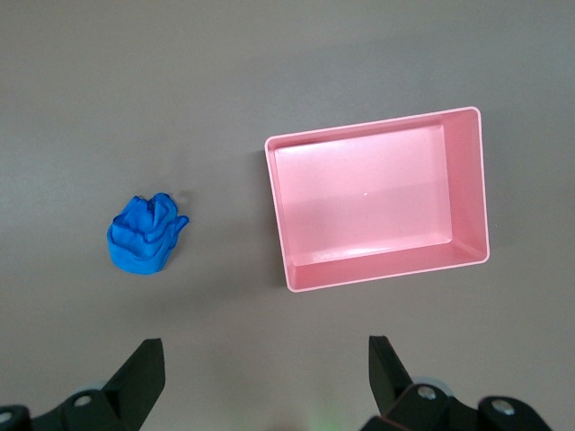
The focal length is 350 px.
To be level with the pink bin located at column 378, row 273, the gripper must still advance 0.39 metres.
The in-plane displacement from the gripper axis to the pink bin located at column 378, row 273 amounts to 0.16 metres to the right and 0.08 metres down.
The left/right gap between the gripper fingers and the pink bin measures 0.16 metres to the right.
